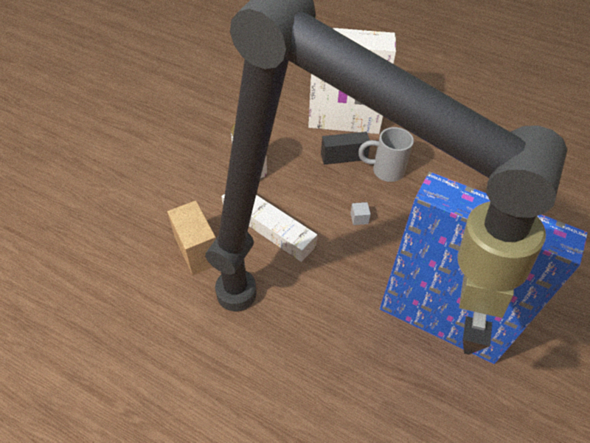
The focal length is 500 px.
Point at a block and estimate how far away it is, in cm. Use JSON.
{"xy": [343, 148], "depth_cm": 103.3}
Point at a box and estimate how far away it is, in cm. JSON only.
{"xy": [192, 235], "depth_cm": 84.3}
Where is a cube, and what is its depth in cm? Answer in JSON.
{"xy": [360, 213], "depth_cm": 94.7}
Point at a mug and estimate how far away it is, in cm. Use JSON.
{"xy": [388, 157], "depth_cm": 98.8}
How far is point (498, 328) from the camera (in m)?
0.729
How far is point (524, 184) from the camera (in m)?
0.391
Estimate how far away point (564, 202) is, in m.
1.012
